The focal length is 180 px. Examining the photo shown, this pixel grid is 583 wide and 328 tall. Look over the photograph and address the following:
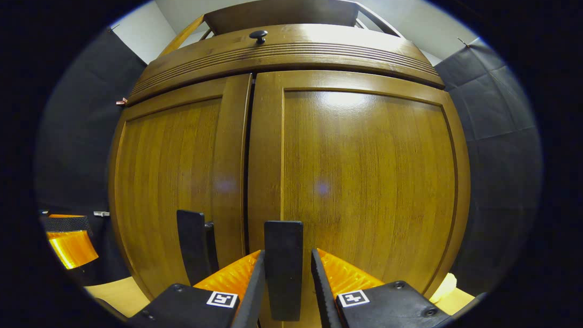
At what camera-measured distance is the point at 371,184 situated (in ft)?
0.500

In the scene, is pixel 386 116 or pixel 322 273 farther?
pixel 386 116

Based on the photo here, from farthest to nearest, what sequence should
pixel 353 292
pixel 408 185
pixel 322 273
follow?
pixel 408 185 → pixel 322 273 → pixel 353 292

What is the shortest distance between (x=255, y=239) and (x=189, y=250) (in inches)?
2.66

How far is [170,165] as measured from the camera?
0.172 meters

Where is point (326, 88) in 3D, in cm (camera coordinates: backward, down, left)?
(-17.1, -9.6, -3.9)

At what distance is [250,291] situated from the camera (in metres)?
0.071

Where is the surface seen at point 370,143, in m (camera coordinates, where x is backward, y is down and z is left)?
(-0.159, -0.024, -0.079)

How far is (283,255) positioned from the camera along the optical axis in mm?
118

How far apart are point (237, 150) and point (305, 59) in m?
0.157

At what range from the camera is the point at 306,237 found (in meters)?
0.149

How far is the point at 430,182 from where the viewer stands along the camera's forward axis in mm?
146

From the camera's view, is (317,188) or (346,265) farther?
(317,188)

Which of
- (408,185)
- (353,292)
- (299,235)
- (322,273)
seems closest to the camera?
(353,292)

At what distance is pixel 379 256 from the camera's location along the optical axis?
0.452ft

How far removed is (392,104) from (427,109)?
5.7 centimetres

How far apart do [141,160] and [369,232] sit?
12.01 inches

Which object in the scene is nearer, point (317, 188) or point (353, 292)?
point (353, 292)

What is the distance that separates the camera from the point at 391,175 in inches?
5.98

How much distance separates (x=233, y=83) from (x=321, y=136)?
0.133 m

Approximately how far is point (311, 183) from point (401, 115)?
0.137 meters

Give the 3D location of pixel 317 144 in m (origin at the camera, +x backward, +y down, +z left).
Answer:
(-0.163, -0.021, -0.025)

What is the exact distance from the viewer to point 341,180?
15.6 centimetres
